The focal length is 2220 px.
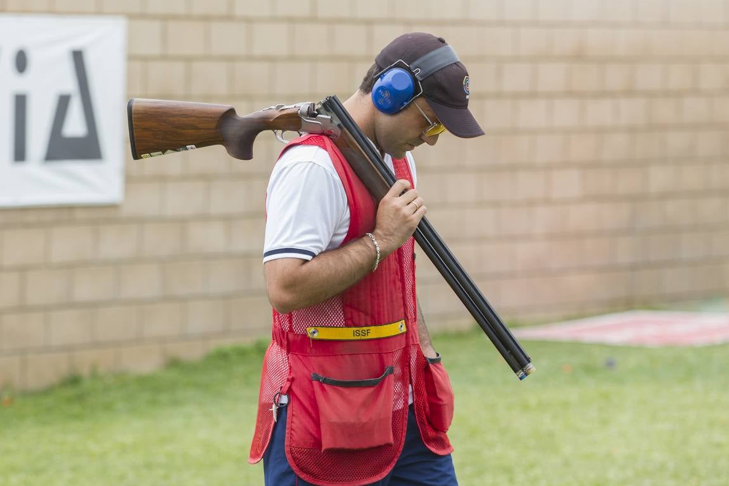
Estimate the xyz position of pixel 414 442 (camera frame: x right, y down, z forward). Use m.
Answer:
(0.14, 0.55, 6.18)

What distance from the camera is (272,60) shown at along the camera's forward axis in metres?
16.9

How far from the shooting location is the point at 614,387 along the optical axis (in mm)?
15325

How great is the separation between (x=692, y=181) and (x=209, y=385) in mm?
6952

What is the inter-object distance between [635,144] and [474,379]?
16.6 ft

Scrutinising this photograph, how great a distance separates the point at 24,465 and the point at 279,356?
264 inches

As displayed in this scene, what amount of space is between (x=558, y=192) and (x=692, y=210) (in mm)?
2024

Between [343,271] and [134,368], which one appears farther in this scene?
[134,368]

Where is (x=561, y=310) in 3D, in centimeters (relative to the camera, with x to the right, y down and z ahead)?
(179, 61, 2021)

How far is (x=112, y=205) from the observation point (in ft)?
52.2

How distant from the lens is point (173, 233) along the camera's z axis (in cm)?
1647

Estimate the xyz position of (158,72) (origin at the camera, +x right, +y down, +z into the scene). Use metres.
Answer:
(-1.49, -1.23, 16.04)

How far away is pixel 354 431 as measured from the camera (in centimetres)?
573

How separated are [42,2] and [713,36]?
8.26 meters

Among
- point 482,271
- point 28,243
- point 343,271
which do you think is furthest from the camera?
point 482,271

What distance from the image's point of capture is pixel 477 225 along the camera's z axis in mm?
19008

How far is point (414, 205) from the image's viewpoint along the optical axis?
580cm

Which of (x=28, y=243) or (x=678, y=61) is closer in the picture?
(x=28, y=243)

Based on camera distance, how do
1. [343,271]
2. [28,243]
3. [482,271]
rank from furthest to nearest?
[482,271] > [28,243] > [343,271]

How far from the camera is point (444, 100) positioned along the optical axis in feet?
19.5

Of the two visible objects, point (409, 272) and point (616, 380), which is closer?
point (409, 272)

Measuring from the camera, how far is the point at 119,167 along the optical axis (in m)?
15.9

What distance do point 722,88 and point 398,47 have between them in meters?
15.9
